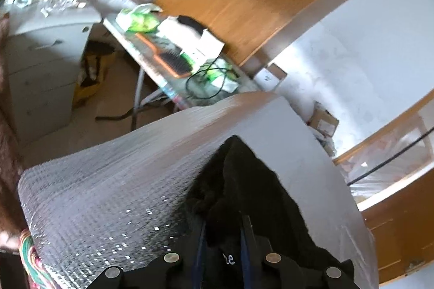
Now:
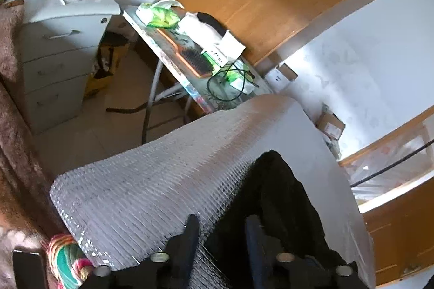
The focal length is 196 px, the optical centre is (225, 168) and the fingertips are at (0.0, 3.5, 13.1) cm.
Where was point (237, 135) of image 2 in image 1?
[204, 126]
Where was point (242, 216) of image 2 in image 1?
[205, 206]
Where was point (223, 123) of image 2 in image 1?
[193, 117]
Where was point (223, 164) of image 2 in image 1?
[180, 153]
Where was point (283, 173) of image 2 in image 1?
[244, 157]
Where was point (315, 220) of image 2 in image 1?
[296, 215]
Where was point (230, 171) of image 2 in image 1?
[188, 160]
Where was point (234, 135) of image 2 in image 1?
[201, 126]
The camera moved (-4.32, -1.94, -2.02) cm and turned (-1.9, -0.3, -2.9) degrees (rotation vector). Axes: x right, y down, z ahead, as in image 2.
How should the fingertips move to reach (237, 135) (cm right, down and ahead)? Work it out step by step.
Match in image 1: (204, 126)
Lens distortion: small
With the camera's turn undone = (204, 126) rotated by (1.9, 0.3, 2.9) degrees = (207, 118)
Disparity in x = 207 - 237 = -30 px
Pixels from centre = 207 - 225 = -18 px
Depth = (focal length × move right - pixels from centre × move ahead) / disparity = (196 × (-4.32) - (-18) × (-2.02)) / (-30) = (-846.72 - 36.36) / (-30) = -883.08 / (-30) = 29.4 cm
Right of the camera ≈ 1.9 cm
Down from the camera ≈ -5.1 cm
Offset = (right, down, depth) - fingertips = (1.9, -5.1, 29.4) - (0.0, 3.5, 13.1) = (1.9, -8.6, 16.3) cm
If I closed now, would that point be between the fingertips? no
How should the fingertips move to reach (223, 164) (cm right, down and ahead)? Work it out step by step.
Match in image 1: (180, 153)
Lens distortion: small
With the camera's turn undone = (180, 153) rotated by (1.9, 0.3, 2.9) degrees = (182, 144)
Disparity in x = 182 - 223 = -41 px
Pixels from centre = 182 - 225 = -43 px
Depth = (focal length × move right - pixels from centre × move ahead) / disparity = (196 × (-4.32) - (-43) × (-2.02)) / (-41) = (-846.72 - 86.86) / (-41) = -933.58 / (-41) = 22.8 cm
Right of the camera = (x - centre x) × depth / focal length = (223 - 225) × 22.8 / 196 = -0.2 cm
Down from the camera = (y - centre y) × depth / focal length = (164 - 168) × 22.8 / 196 = -0.5 cm
Offset = (right, down, depth) - fingertips = (-0.2, -0.5, 22.8) - (0.0, 3.5, 13.1) = (-0.2, -4.0, 9.7) cm
If I closed now, would that point be between the fingertips? no
